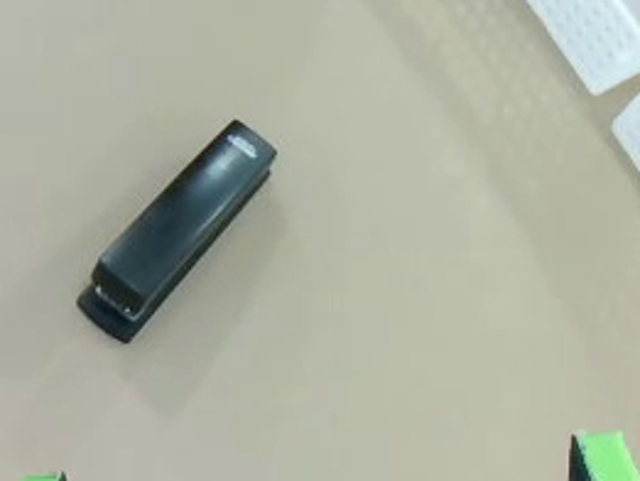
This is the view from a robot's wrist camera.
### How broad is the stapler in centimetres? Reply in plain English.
Something like 3.5 centimeters.

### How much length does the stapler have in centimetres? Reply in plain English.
Best guess, 11.9 centimeters.

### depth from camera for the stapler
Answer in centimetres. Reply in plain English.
39.4 centimeters or so.

